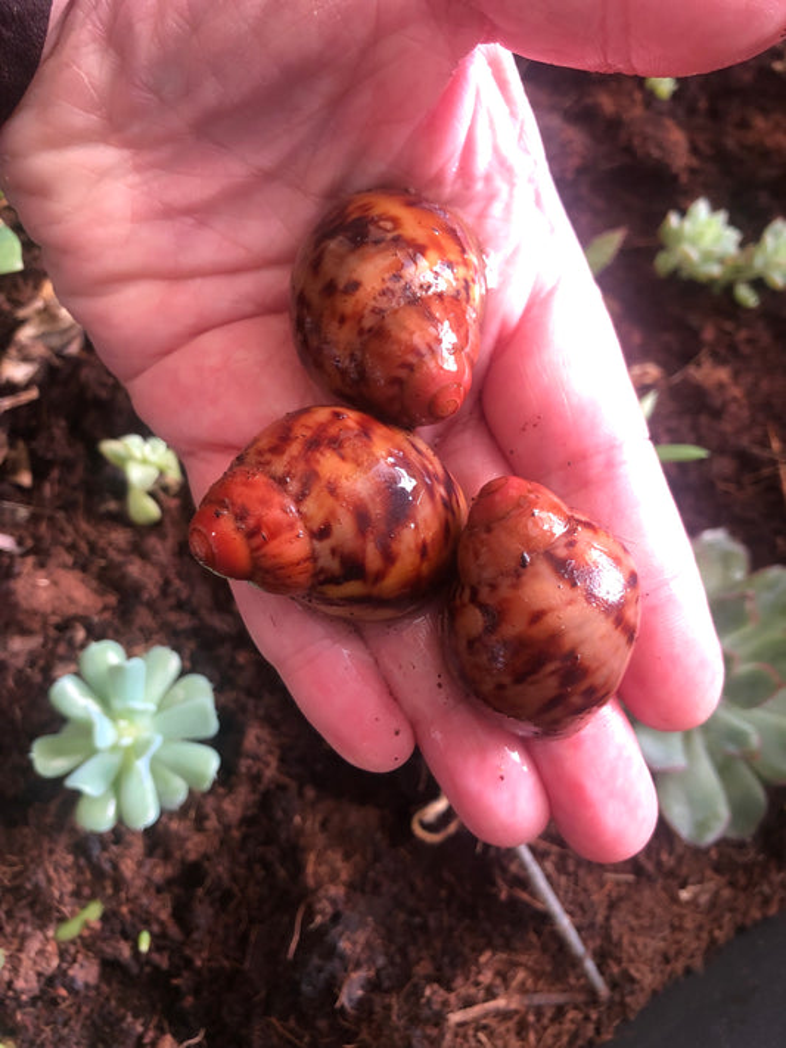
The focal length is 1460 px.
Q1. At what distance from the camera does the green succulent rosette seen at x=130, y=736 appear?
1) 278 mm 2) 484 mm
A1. 1)

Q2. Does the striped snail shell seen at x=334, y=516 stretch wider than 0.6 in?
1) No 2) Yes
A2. 2)

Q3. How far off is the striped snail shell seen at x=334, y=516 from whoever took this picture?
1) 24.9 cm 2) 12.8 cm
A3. 1)

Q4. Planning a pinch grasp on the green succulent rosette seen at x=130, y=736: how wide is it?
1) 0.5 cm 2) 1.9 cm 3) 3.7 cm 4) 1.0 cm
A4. 3)

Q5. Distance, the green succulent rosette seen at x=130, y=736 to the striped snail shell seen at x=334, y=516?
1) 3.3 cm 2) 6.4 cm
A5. 2)

